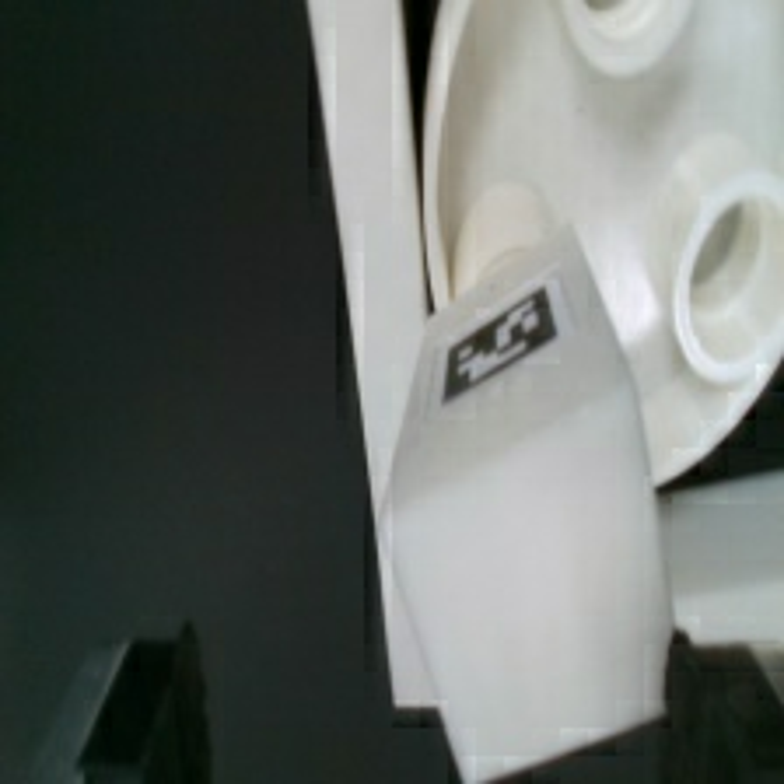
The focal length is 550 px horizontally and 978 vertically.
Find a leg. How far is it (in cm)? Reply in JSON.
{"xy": [526, 456], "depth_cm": 7.5}
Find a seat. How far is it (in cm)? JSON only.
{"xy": [649, 141], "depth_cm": 15.5}
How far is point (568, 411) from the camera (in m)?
0.075
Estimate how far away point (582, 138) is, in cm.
15.5
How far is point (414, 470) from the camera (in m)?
0.085
